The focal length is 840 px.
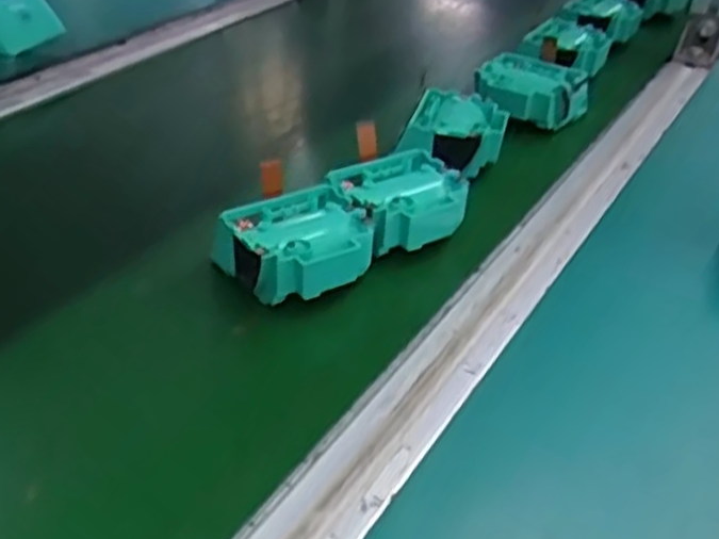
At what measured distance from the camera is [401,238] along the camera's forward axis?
488 millimetres

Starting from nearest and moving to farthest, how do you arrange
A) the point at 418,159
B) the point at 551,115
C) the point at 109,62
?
the point at 418,159, the point at 551,115, the point at 109,62

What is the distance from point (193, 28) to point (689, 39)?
0.501 m

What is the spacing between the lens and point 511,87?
2.149 feet

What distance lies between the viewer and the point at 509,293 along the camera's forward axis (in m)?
0.479

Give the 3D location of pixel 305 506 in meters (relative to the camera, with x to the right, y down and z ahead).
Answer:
(-0.022, 0.096, 0.343)

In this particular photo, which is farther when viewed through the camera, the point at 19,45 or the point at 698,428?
the point at 698,428

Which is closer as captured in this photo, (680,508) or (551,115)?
(551,115)

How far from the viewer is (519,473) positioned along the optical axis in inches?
39.90

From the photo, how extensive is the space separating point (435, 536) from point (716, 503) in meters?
0.333

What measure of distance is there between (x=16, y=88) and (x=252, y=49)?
15.54 inches

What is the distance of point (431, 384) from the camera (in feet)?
1.352

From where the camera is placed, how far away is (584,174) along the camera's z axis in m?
0.601

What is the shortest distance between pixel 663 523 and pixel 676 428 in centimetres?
13.4

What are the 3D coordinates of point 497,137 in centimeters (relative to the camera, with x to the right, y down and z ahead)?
(9.5, -9.1, 58.3)

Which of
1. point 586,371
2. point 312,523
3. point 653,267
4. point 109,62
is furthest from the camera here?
point 586,371

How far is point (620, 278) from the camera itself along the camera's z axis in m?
0.851

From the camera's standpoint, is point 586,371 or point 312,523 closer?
point 312,523

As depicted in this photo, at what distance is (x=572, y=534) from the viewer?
3.483 ft

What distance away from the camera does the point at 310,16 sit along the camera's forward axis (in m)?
1.067

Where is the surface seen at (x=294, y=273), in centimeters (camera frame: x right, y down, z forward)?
(-3.4, 0.2, 43.7)

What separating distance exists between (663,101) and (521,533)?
583 millimetres

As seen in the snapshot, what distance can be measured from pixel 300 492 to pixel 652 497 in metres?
0.809
